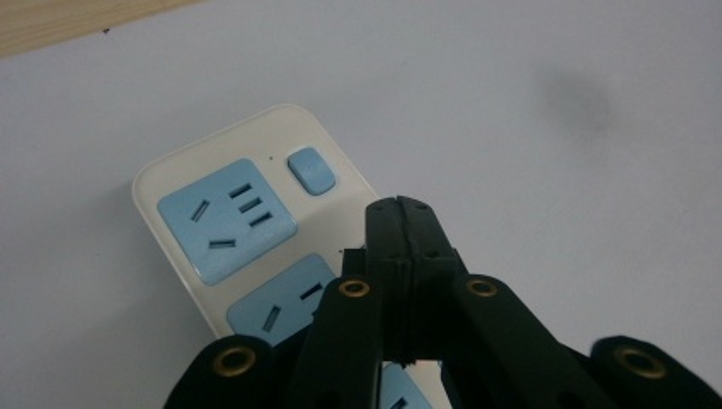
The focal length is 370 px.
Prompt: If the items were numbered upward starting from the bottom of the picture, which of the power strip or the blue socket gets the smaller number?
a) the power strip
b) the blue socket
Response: b

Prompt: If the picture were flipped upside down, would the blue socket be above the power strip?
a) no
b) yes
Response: b

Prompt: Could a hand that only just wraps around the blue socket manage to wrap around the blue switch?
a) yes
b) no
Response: a

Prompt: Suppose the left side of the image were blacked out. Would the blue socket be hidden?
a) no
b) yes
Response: b

